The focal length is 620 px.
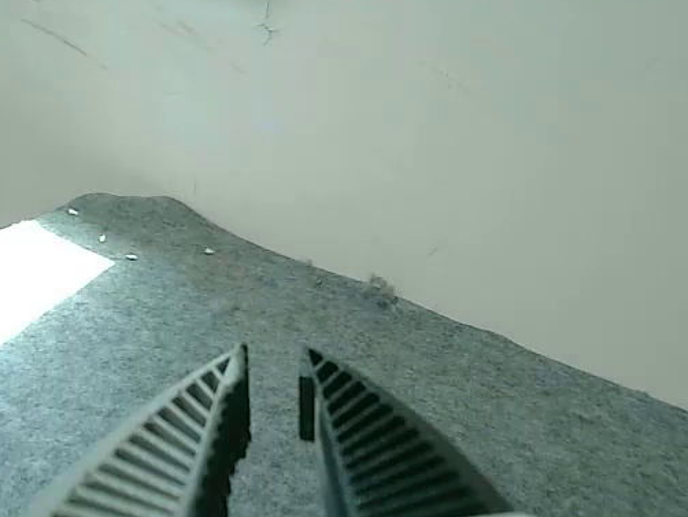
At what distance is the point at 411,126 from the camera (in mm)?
469

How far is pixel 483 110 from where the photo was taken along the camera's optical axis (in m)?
0.442

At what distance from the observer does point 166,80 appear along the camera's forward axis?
54.5 centimetres

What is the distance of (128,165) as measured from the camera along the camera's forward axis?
0.599 metres

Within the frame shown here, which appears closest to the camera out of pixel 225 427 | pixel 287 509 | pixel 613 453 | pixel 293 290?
pixel 225 427

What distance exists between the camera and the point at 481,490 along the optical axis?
8.5 cm

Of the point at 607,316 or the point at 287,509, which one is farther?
the point at 607,316

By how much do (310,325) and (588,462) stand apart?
0.172 meters

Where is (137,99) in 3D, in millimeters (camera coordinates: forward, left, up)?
(565, 190, 147)

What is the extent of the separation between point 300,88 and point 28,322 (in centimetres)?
27.4

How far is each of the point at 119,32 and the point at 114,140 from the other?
0.334ft

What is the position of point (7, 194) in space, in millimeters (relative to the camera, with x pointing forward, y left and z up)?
(690, 382, 73)

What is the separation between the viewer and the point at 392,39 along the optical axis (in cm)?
45.2

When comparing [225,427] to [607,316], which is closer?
[225,427]

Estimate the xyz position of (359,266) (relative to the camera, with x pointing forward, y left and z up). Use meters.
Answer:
(0.532, -0.013, -0.007)

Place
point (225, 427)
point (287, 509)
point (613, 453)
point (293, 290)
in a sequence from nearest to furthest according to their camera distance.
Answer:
point (225, 427) < point (287, 509) < point (613, 453) < point (293, 290)

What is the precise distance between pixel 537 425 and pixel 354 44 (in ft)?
0.970

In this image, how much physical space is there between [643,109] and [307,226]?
26.8 centimetres

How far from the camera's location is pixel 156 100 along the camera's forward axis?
55.6 cm

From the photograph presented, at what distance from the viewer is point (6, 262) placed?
0.380 meters

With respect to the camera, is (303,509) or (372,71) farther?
(372,71)

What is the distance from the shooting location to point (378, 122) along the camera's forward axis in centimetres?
47.9

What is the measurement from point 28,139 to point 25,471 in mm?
487
